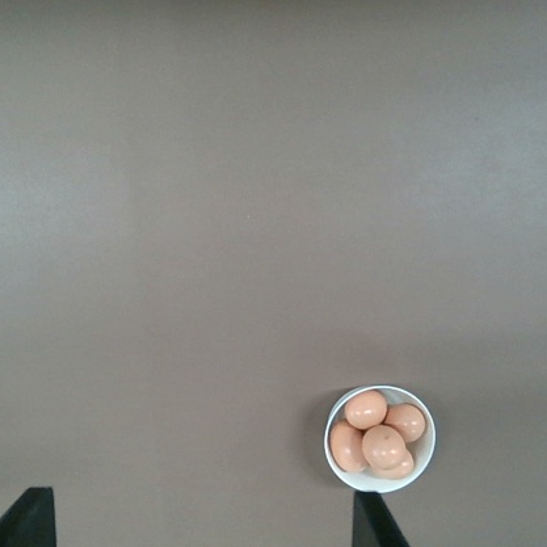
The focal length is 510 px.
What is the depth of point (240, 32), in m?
0.528
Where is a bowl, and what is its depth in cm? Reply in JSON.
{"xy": [394, 394], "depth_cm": 55.3}
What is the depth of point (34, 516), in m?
0.135
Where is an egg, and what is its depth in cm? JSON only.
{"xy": [365, 409], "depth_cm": 53.1}
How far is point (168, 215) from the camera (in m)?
0.550
